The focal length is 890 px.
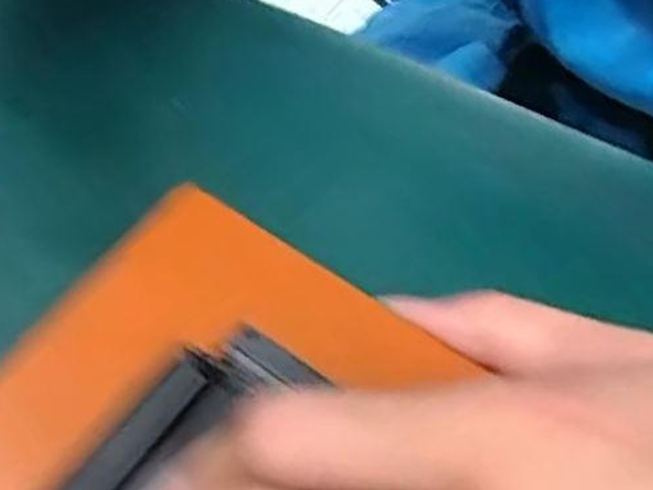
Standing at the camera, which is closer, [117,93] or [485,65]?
[117,93]

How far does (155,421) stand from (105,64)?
0.131m

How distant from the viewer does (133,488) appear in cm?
19.6

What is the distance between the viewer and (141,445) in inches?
7.93

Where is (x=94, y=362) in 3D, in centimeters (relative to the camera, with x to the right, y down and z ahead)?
(-5.5, 2.8, 20.9)

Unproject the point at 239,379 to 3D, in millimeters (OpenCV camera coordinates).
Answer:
(-21, 31, 211)

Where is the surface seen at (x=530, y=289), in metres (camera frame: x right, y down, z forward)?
(0.054, 0.011, 0.252)

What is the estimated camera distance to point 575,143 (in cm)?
27.0

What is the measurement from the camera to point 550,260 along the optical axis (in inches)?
10.07

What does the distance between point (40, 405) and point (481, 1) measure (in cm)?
33.3

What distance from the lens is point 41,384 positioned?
0.205 metres

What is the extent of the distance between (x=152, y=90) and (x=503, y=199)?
0.369 ft

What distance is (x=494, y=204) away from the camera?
26.5cm

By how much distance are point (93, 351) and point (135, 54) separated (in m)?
0.116

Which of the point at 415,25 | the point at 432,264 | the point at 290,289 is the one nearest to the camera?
the point at 290,289

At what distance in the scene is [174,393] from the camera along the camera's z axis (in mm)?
208

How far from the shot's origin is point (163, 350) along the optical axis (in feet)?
0.697

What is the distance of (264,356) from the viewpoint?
0.214 metres

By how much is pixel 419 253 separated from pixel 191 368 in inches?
3.14

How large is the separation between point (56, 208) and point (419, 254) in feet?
0.347

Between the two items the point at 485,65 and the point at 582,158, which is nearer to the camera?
the point at 582,158

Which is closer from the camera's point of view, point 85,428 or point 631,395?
point 631,395

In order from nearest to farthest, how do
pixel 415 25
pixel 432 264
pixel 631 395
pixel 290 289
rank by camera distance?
1. pixel 631 395
2. pixel 290 289
3. pixel 432 264
4. pixel 415 25
